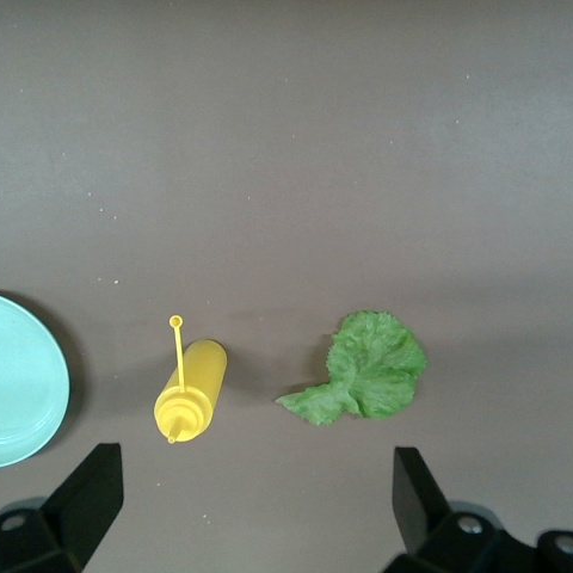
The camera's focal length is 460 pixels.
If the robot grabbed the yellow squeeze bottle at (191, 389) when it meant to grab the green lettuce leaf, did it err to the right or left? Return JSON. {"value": "left"}
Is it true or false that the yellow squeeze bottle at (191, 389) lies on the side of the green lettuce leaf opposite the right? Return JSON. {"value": "true"}
